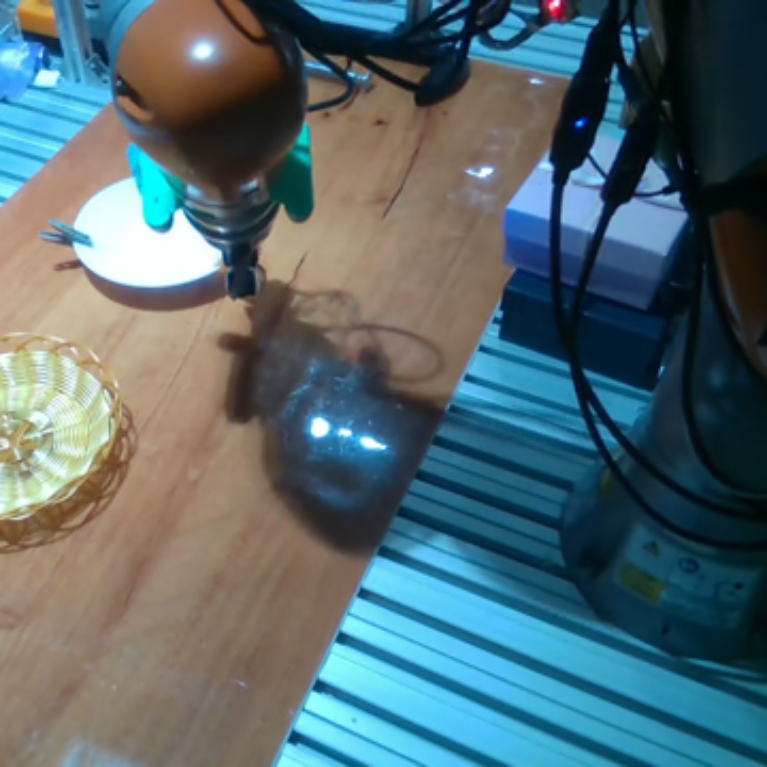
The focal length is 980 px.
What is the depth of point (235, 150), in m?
0.614
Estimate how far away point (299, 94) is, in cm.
61.1
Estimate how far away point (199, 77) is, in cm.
58.0
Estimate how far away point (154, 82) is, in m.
0.590
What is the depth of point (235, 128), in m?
0.598
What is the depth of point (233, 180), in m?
0.657
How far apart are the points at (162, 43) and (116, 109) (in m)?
0.068
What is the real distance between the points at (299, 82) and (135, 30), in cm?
10.8
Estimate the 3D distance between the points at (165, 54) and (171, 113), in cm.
3.6
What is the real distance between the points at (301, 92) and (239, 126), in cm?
4.9
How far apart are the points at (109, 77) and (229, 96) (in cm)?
10.3
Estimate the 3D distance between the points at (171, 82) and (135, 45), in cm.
4.3
